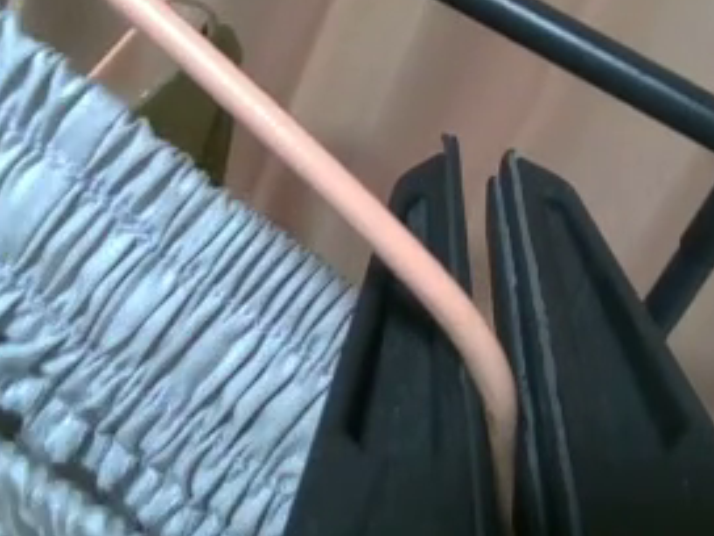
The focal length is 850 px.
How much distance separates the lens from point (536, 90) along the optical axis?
0.58 meters

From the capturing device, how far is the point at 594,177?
1.980ft

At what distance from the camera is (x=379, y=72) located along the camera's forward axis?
61.2 centimetres

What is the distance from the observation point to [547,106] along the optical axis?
585 mm

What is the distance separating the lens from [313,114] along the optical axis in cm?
65.0

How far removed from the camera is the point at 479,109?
0.60m

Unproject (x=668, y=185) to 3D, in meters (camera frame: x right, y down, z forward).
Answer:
(0.219, -0.058, 0.585)

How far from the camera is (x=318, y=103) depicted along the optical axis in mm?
645

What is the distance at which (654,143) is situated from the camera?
0.57 metres

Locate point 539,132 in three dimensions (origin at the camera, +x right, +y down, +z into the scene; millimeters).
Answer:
(130, -96, 598)

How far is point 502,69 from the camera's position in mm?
584
